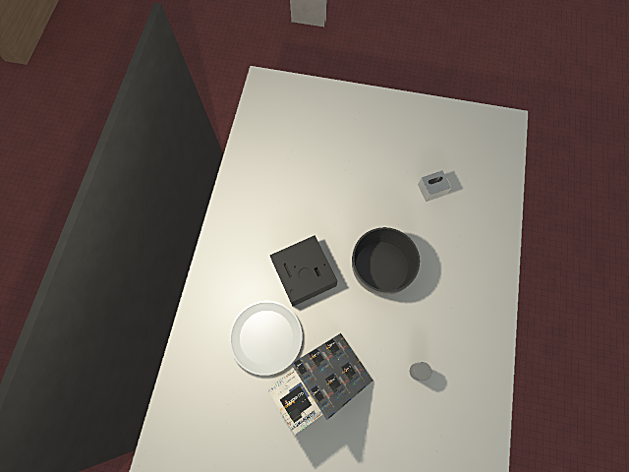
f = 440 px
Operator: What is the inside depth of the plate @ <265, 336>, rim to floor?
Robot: 1.3 cm.
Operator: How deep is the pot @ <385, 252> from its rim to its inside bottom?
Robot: 7.5 cm.
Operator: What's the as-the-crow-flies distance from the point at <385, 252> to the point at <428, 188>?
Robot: 20.1 cm.
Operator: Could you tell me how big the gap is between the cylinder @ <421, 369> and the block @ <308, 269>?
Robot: 25.9 cm.
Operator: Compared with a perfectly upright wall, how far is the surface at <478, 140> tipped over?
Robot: 90°.
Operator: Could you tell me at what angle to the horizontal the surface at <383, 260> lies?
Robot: 0°.
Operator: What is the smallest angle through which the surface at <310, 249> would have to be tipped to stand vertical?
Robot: 90°.
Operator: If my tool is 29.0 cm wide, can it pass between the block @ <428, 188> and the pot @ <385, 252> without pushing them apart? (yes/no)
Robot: No.
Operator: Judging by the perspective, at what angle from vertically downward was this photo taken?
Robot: 18°.
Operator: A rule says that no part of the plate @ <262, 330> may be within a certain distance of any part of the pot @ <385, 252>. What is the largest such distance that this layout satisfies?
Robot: 17.2 cm.
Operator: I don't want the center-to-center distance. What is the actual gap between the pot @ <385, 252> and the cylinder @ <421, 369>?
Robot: 16.5 cm.
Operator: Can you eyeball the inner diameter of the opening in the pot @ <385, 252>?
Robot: 15.2 cm.
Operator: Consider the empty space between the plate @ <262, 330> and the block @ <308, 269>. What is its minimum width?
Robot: 1.0 cm.
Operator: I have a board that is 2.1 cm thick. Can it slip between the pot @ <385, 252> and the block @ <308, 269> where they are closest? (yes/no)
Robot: Yes.
